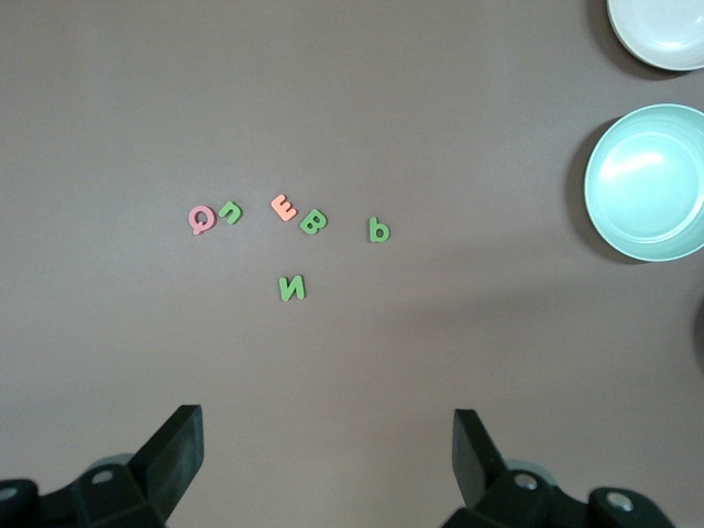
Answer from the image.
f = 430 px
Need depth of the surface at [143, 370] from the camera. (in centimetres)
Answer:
57.9
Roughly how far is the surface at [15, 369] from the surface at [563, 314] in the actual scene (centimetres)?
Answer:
75.2
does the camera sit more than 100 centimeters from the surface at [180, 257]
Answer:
no
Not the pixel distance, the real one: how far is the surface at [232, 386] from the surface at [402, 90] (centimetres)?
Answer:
45.6
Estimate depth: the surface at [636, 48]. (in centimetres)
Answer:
53.9
